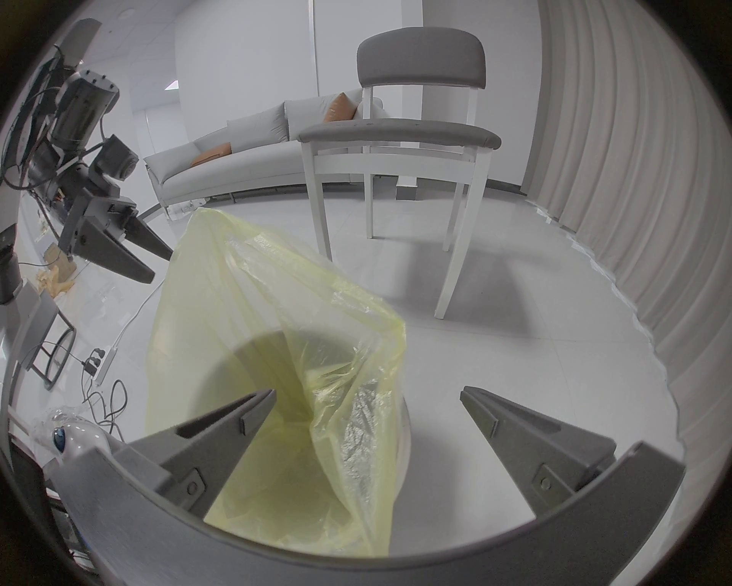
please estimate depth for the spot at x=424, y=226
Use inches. Its depth is about 36.7 inches.
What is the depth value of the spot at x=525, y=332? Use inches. About 18.2 inches.
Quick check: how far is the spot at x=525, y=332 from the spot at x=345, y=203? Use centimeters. ~120.3 centimeters
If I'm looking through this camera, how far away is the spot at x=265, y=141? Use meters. Approximately 1.410 meters.
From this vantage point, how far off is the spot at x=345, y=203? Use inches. It's roughly 48.6 inches from the lens.
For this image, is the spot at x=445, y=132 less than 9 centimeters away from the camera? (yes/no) No.
